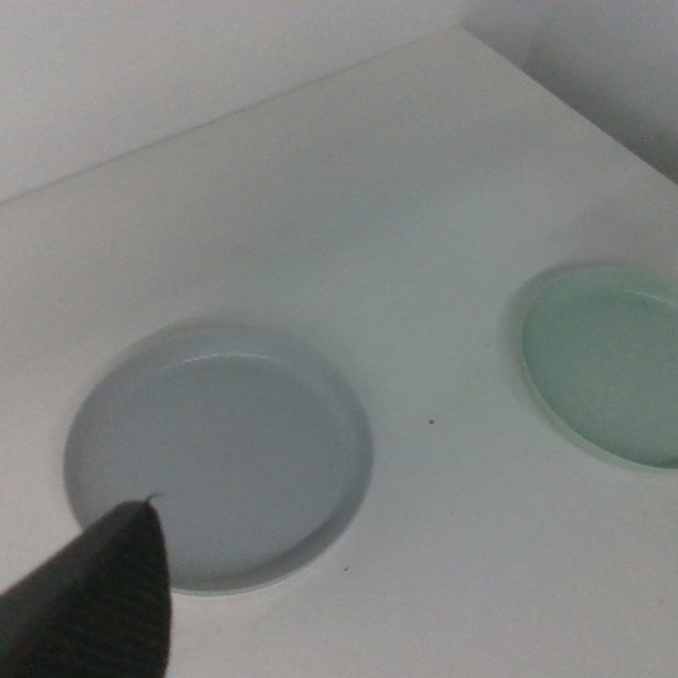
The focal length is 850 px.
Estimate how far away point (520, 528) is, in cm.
55.3
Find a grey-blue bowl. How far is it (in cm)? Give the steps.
Location: (219, 452)
Edge pixels: (106, 378), (341, 532)
Apparent size = √((341 - 106)² + (532 - 378)²) = 281 px
Physical size ≈ 19.0 cm
Depth = focal length × physical size / apparent size = 850 × 19.0 / 281 = 57.5 cm
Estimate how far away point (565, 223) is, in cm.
74.0
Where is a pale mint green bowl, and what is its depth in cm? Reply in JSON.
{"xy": [645, 364], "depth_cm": 65.1}
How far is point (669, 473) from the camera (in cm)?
58.6
